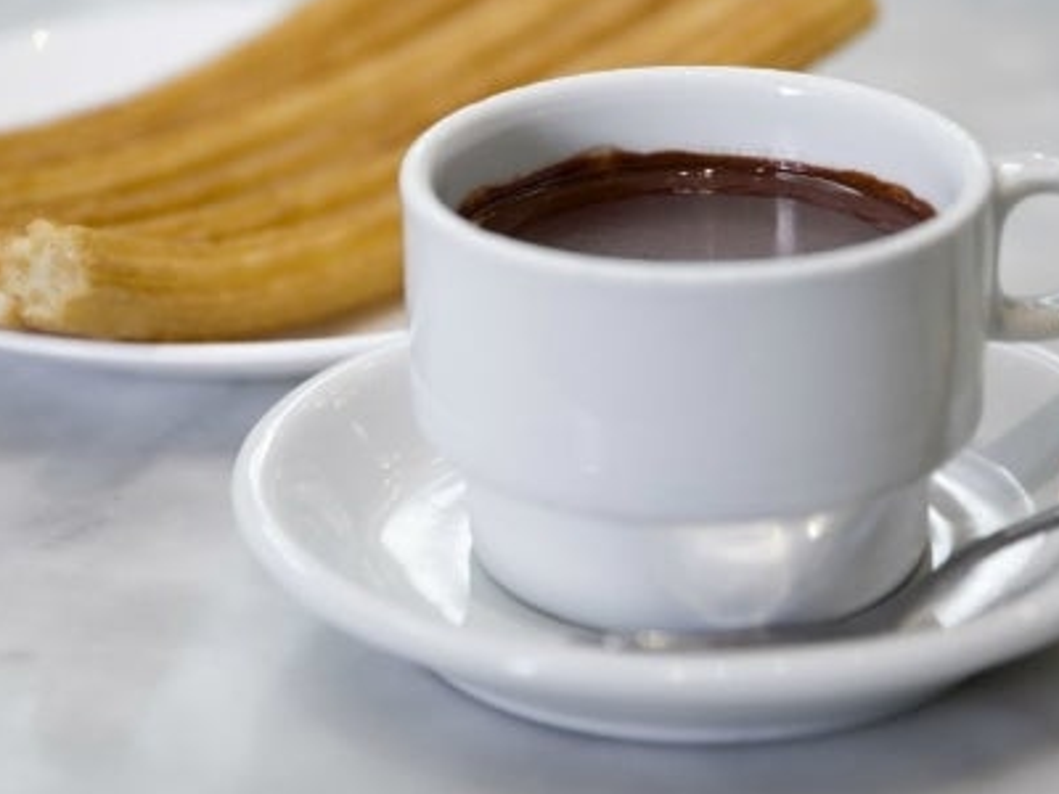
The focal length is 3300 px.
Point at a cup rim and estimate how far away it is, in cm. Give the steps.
Position in the image: (687, 268)
Edge pixels: (401, 173), (988, 189)
Apparent size = sqrt((988 - 401)^2 + (189 - 173)^2) = 587 px
Real size: about 8.9 cm
Distance from the camera = focal length * real size / apparent size = 3300 * 8.9 / 587 = 50.0 cm
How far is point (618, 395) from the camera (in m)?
0.480
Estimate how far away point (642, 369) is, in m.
0.478
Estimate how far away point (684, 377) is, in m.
0.477
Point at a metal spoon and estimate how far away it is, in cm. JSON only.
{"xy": [1052, 517], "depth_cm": 51.5}
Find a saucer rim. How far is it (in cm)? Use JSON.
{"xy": [718, 670], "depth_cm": 46.9}
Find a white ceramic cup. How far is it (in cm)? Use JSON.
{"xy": [718, 358], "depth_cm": 47.6}
